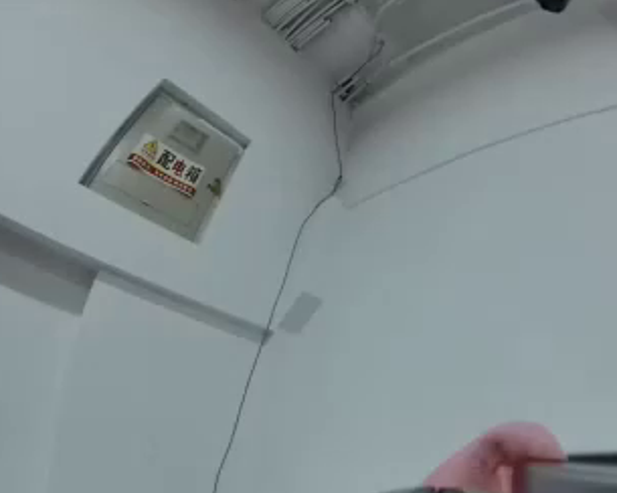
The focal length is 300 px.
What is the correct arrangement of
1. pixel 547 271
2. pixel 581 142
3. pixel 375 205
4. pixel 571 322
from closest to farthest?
pixel 571 322 < pixel 547 271 < pixel 581 142 < pixel 375 205

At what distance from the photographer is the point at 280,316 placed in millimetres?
1279

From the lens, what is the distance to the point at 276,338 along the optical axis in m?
1.28

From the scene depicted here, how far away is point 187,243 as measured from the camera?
117.7 cm

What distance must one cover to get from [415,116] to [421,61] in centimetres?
47.4

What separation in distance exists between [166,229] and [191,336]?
38.3 cm

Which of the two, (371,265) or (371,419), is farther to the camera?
(371,265)

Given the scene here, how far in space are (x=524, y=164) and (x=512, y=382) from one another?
28.10 inches

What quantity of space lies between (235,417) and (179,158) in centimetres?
101.2

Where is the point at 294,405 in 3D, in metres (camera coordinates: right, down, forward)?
(-0.084, 0.585, 1.085)

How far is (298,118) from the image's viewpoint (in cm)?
167.9

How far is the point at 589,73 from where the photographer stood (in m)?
0.82

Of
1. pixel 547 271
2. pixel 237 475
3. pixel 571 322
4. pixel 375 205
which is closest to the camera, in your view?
pixel 571 322

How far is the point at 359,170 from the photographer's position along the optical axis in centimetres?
161.1

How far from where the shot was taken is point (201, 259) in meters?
1.19

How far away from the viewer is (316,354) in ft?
3.69

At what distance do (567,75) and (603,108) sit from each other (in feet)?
0.94

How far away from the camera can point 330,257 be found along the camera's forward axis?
1384 mm

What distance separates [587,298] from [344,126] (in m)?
1.67

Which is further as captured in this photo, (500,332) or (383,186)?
(383,186)

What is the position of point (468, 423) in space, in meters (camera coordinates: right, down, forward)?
(0.352, 0.406, 0.555)

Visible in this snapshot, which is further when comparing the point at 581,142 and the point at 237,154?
the point at 237,154

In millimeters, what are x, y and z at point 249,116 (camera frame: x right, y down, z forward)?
(-285, -597, 1498)
